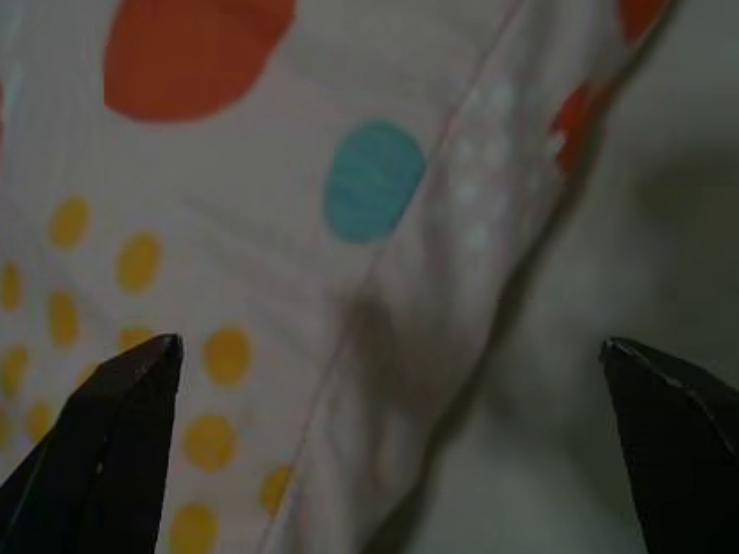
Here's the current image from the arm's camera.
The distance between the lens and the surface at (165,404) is 104 mm.
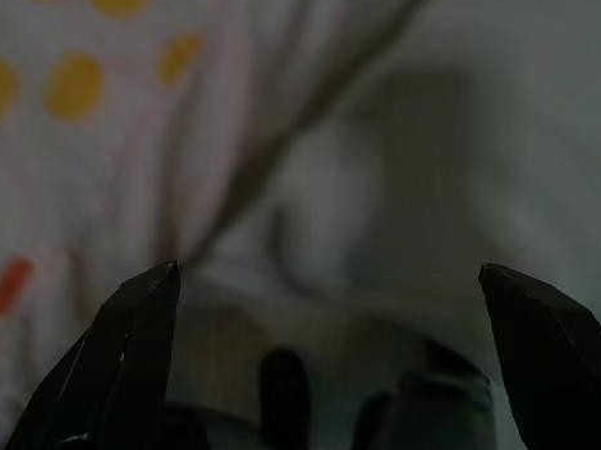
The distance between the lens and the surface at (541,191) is 209 mm.
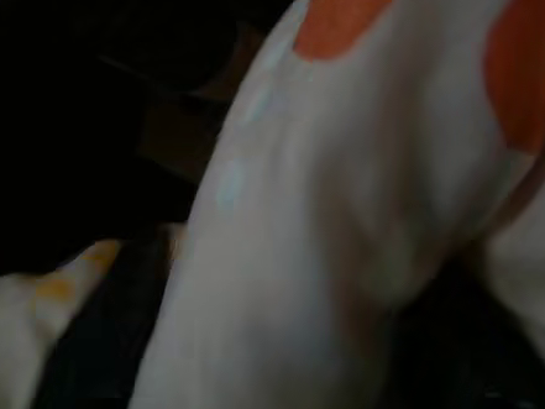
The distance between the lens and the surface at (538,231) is 75 mm.
